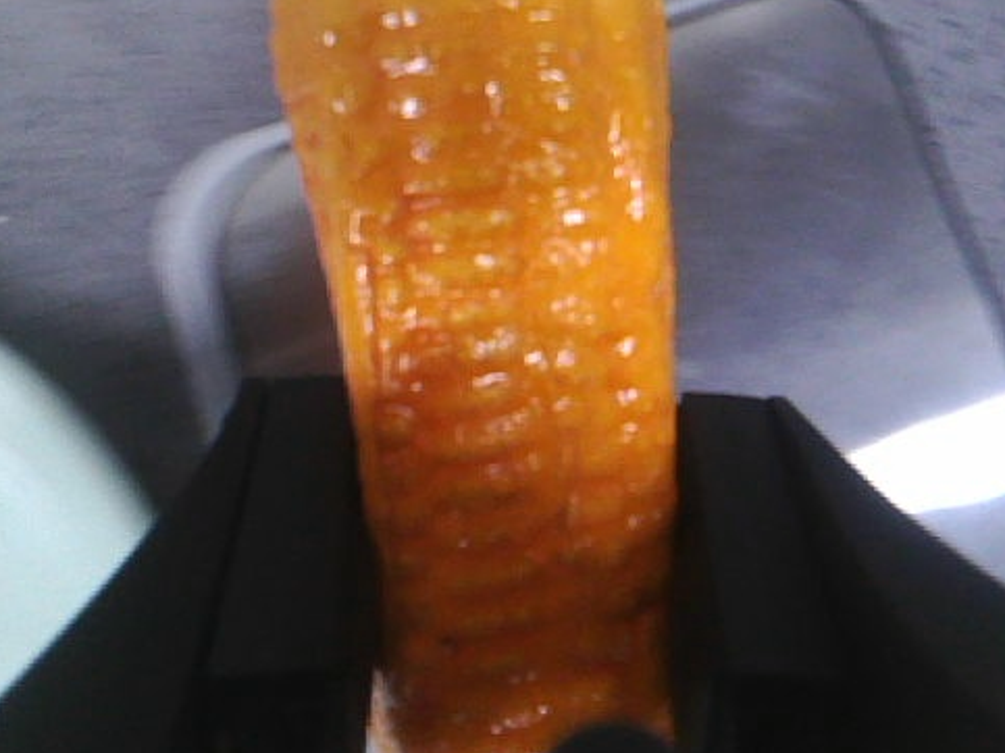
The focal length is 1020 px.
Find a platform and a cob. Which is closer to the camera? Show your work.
Platform: at (818, 261), depth ≈ 19.1 cm
Cob: at (496, 304), depth ≈ 9.6 cm
Comparison: 9.6 < 19.1
Answer: cob
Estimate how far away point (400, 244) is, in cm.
9.6
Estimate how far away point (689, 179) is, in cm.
19.6
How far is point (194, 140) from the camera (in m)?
0.210
